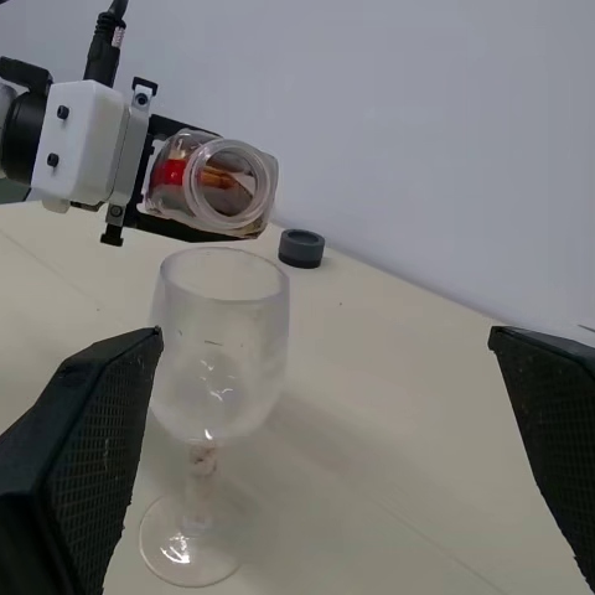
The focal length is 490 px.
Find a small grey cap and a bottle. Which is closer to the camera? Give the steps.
Small grey cap: at (301, 247), depth ≈ 64.1 cm
Bottle: at (213, 185), depth ≈ 21.3 cm
Depths: 21.3 < 64.1
Closer: bottle
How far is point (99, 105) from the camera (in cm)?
20.2
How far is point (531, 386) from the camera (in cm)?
8.7
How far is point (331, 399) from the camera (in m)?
0.426
